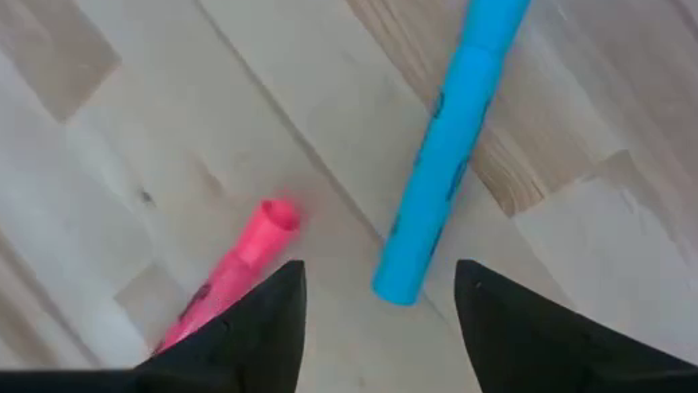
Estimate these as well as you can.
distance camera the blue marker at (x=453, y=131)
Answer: It's 5.7 inches away.
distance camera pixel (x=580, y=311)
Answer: It's 6.4 inches away.
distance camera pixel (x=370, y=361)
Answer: It's 7.4 inches away.
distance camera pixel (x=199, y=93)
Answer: It's 6.9 inches away.
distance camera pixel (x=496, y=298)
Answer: It's 3.2 inches away.
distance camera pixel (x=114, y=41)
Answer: It's 7.0 inches away.
